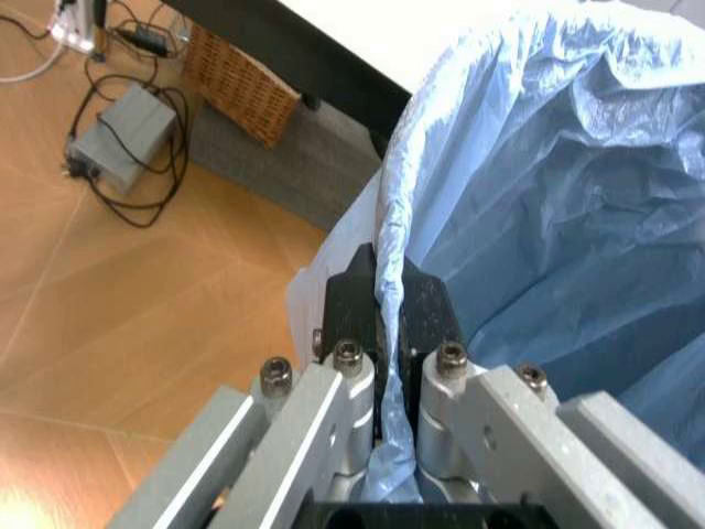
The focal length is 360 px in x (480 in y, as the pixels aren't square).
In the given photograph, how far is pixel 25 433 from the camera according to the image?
65.0 centimetres

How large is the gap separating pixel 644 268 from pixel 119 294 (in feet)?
3.08

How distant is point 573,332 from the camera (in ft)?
0.71

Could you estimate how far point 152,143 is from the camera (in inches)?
38.42

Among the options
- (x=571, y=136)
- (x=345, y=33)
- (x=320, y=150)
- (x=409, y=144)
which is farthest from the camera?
(x=320, y=150)

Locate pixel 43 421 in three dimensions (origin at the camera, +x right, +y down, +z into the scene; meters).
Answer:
(-0.576, 0.216, 0.669)

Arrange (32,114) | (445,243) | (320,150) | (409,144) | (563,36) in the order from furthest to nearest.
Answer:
(320,150), (32,114), (445,243), (563,36), (409,144)

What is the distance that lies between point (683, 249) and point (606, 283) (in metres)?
0.03

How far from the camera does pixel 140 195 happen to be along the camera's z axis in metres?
0.94

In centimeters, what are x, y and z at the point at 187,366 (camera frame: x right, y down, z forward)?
(-37.8, 17.2, 83.3)

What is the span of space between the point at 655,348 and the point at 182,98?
49.34 inches

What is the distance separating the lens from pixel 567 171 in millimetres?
178

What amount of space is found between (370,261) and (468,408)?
50mm

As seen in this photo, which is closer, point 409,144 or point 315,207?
point 409,144

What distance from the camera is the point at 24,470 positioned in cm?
63.1

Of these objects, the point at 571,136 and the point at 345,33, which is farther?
the point at 345,33

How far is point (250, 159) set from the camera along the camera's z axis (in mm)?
1080

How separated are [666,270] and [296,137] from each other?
43.49 inches

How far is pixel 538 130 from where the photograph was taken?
0.17m

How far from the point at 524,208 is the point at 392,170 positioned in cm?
11.6

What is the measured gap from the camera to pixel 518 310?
0.748ft

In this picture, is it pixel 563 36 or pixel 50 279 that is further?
pixel 50 279

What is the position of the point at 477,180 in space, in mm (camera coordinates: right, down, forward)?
(65, -34, 182)
